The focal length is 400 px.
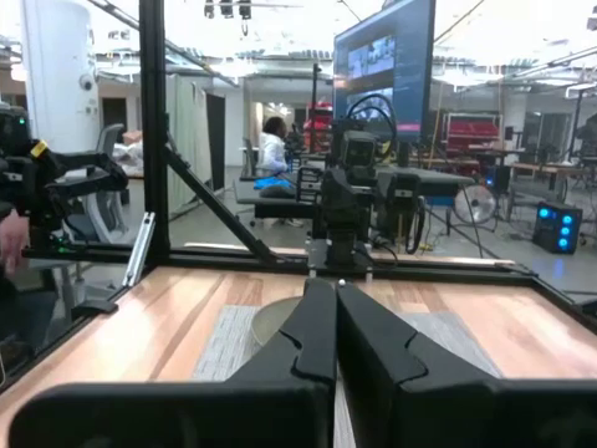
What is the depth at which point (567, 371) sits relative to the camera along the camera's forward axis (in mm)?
484

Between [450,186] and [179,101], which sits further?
[179,101]

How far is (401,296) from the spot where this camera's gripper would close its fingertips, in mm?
614

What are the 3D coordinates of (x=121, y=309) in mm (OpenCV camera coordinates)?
(-264, 127, 597)

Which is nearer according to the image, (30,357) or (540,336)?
(30,357)

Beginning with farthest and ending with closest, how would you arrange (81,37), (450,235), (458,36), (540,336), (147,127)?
(458,36) > (450,235) > (81,37) > (147,127) > (540,336)

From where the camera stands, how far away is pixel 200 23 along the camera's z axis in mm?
4860

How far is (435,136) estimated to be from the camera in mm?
4685

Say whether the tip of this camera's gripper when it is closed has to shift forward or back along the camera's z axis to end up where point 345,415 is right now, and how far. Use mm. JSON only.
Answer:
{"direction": "forward", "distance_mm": 282}

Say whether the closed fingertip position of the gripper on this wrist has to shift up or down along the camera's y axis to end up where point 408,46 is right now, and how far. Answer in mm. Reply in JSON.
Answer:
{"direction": "up", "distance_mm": 543}

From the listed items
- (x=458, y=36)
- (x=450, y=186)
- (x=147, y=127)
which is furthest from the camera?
(x=458, y=36)

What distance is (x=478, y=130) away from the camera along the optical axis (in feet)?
15.29

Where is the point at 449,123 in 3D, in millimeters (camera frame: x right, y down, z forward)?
(1747, -1156, 4674)

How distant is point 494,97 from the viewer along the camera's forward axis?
15.747ft

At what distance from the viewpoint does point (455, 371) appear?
60mm

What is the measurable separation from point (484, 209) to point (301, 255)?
14.627 ft

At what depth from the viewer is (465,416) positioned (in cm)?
4.0

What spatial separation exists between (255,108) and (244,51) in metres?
0.70

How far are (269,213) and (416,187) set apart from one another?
0.64 metres

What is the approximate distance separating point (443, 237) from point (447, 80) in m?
1.96

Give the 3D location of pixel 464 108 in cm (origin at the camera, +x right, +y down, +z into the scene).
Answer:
(199.1, -137.9, 484.6)

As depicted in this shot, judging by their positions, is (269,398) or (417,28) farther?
(417,28)

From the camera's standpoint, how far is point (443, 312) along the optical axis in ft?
2.08

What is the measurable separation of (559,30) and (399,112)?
182.98 inches

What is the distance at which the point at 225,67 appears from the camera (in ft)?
16.37

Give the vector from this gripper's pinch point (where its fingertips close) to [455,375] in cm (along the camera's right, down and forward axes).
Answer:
(1.3, 0.3, -5.0)

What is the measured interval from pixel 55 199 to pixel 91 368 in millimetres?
449
